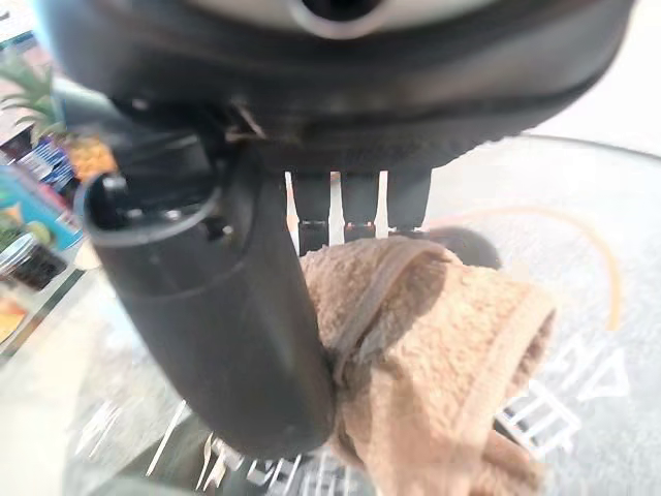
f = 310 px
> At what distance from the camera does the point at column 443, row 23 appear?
About 4.0 centimeters.
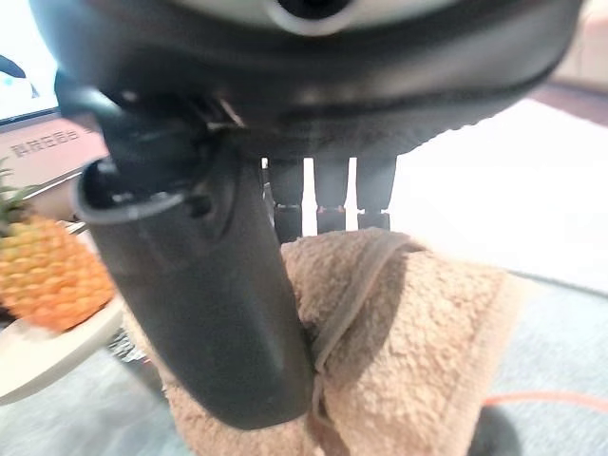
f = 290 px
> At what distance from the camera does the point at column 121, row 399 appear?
About 23.1 centimeters.
